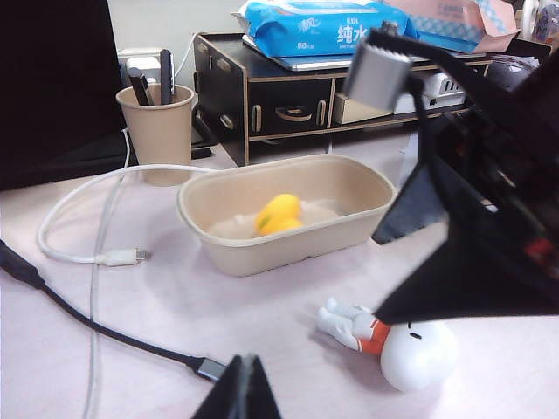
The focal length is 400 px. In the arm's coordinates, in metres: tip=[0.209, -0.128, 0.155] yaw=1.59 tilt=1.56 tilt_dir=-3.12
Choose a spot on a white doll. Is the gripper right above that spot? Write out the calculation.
White doll: pixel (417, 353)
Where the gripper would land: below the image
Offset right in the image ≈ 0.087 m
Offset up in the image ≈ 0.095 m
Image right, in the arm's axes = (cos(yaw), sin(yaw)) = (cos(1.59), sin(1.59)) = (-0.019, 1.000)
Image up, in the arm's axes = (-sin(yaw), cos(yaw)) = (-1.000, -0.019)
Move = offset right × image right + offset up × image up = 0.087 × (-0.019, 1.000) + 0.095 × (-1.000, -0.019) = (-0.097, 0.085) m
Goal = tip + move = (0.209, -0.128) + (-0.097, 0.085) = (0.112, -0.043) m
Distance to move = √((-0.097)² + 0.085²) = 0.129 m
Lined up (within 0.02 m)? 0.129 ≥ 0.02, so no
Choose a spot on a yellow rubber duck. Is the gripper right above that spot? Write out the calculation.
Yellow rubber duck: pixel (280, 213)
Where the gripper would land: below the image
Offset right in the image ≈ 0.004 m
Offset up in the image ≈ 0.232 m
Image right, in the arm's axes = (cos(yaw), sin(yaw)) = (cos(1.59), sin(1.59)) = (-0.019, 1.000)
Image up, in the arm's axes = (-sin(yaw), cos(yaw)) = (-1.000, -0.019)
Move = offset right × image right + offset up × image up = 0.004 × (-0.019, 1.000) + 0.232 × (-1.000, -0.019) = (-0.232, 0.000) m
Goal = tip + move = (0.209, -0.128) + (-0.232, 0.000) = (-0.023, -0.128) m
Distance to move = √((-0.232)² + 0.000²) = 0.232 m
Lined up (within 0.02 m)? 0.232 ≥ 0.02, so no
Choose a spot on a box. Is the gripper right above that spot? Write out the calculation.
Box: pixel (352, 195)
Where the gripper would land: below the image
Offset right in the image ≈ 0.077 m
Offset up in the image ≈ 0.296 m
Image right, in the arm's axes = (cos(yaw), sin(yaw)) = (cos(1.59), sin(1.59)) = (-0.019, 1.000)
Image up, in the arm's axes = (-sin(yaw), cos(yaw)) = (-1.000, -0.019)
Move = offset right × image right + offset up × image up = 0.077 × (-0.019, 1.000) + 0.296 × (-1.000, -0.019) = (-0.297, 0.071) m
Goal = tip + move = (0.209, -0.128) + (-0.297, 0.071) = (-0.088, -0.057) m
Distance to move = √((-0.297)² + 0.071²) = 0.305 m
Lined up (within 0.02 m)? 0.305 ≥ 0.02, so no
